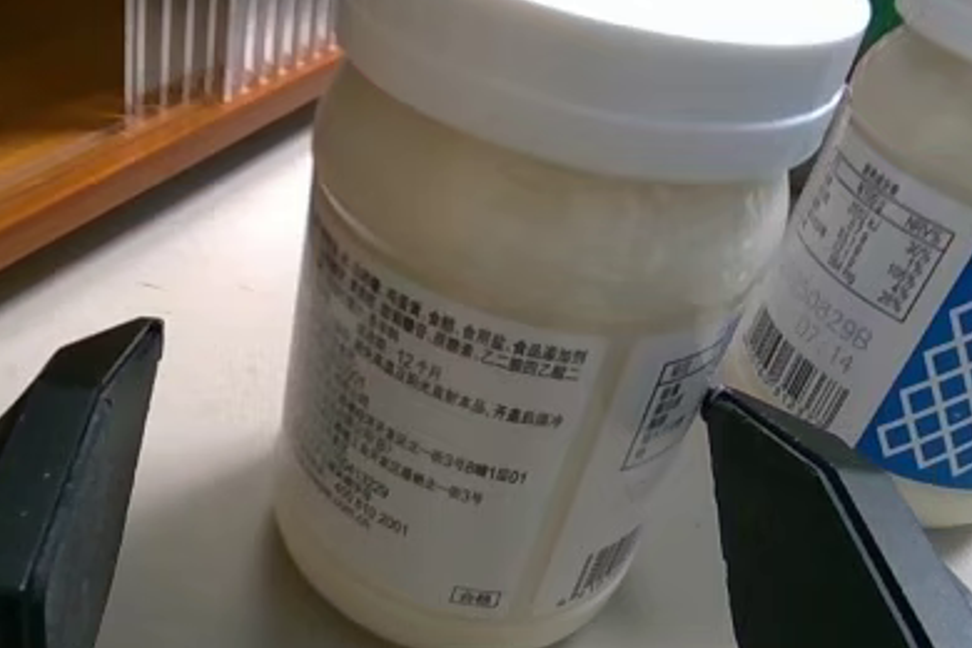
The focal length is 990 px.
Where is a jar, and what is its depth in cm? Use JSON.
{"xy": [581, 93], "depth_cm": 9.4}
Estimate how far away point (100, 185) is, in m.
0.207
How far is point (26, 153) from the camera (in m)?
0.210
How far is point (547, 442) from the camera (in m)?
0.115
